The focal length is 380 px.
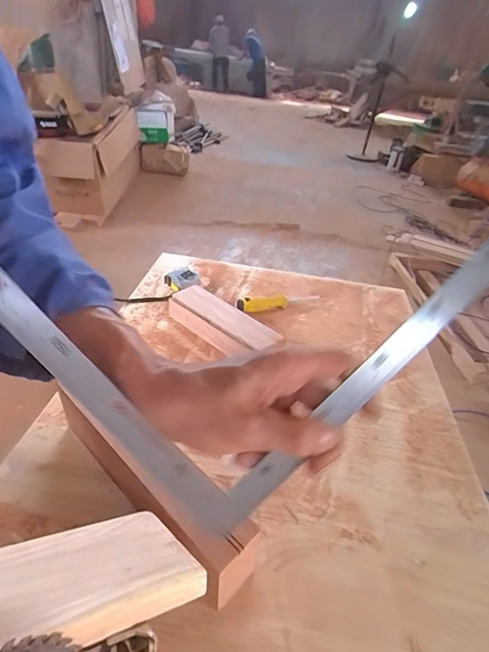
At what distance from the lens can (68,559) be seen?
0.291 m

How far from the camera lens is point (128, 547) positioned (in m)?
0.311

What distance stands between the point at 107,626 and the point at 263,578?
21.4 cm

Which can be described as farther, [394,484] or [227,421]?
[394,484]

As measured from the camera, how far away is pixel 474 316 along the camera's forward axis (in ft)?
7.026

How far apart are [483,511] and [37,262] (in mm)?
575

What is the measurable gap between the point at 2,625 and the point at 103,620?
57mm

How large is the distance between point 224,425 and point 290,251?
276.2 centimetres

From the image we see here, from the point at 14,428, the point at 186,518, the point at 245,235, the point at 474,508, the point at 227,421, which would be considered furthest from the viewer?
the point at 245,235

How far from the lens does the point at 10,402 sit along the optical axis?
4.570ft

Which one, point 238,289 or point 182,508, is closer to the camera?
point 182,508

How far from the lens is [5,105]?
0.230m

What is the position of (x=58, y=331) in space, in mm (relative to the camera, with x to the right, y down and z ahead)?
(-106, 3, 216)

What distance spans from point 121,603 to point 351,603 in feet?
0.850

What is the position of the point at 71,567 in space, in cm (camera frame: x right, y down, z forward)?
(-12.9, 18.1, 28.3)

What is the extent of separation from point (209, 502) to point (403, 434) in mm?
445

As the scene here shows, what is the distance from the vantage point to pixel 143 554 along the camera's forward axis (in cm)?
30.2

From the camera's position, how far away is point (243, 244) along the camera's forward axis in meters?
2.785

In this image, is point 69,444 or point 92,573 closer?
point 92,573

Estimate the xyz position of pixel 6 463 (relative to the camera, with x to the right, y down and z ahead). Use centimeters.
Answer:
(-30.9, 17.9, 49.0)

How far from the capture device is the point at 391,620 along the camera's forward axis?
382mm

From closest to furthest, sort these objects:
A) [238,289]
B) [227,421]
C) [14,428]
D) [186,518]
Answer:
[227,421]
[186,518]
[238,289]
[14,428]

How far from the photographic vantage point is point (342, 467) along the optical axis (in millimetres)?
529
